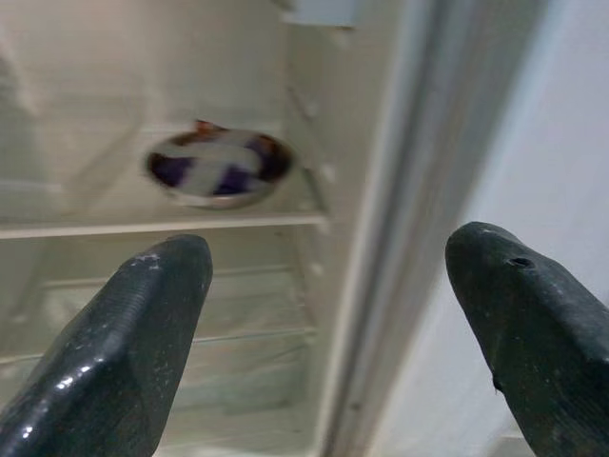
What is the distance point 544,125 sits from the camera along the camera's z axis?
17.4 cm

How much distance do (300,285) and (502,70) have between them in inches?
16.86

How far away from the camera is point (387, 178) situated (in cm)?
27.5

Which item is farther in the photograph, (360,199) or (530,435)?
(360,199)

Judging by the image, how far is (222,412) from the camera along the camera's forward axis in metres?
0.624

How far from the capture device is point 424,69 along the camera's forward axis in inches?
8.49

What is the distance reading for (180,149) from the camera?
0.435 m

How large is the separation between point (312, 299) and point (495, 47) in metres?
0.380

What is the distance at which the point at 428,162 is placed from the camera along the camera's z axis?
23.3cm

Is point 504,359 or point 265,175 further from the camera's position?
point 265,175

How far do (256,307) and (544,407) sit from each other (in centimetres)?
49.7

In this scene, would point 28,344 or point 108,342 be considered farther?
point 28,344

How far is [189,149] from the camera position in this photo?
17.08 inches

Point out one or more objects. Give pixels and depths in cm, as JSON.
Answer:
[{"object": "foil-covered bowl", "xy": [219, 167], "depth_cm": 40.6}]

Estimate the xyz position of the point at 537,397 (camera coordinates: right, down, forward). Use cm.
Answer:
(4.0, 2.9, 6.6)

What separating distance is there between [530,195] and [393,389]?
22.7 cm

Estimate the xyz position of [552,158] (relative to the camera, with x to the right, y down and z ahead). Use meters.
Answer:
(0.120, -0.034, 0.189)

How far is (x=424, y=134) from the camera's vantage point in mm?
227
